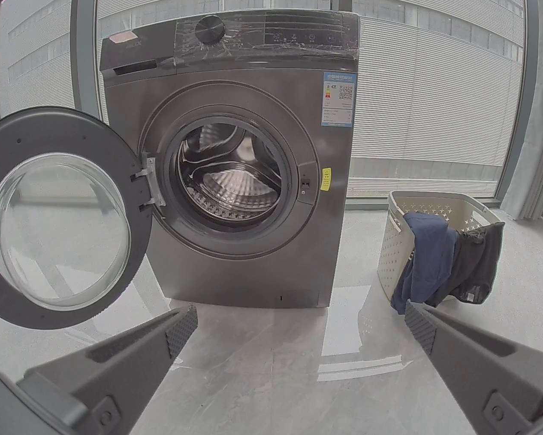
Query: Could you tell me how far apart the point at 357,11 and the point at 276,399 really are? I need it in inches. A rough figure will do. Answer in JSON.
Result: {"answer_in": 64}
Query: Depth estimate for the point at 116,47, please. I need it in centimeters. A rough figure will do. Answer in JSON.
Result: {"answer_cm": 36}
